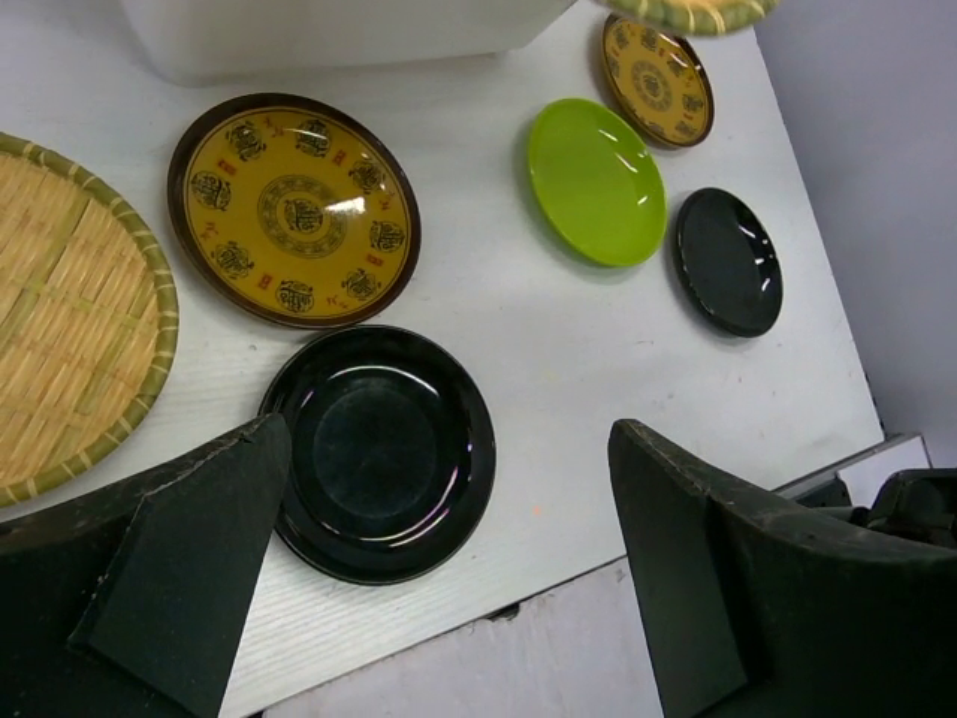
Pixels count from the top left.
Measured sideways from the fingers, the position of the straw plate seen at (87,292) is 18.3 cm to the left.
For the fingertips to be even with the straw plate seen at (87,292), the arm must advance 12.7 cm.
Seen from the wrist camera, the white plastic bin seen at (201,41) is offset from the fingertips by 13.5 cm to the left.
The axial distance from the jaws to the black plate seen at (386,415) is 12.2 cm.
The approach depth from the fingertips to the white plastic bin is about 23.9 cm.
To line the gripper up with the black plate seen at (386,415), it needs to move 4.5 cm to the left.
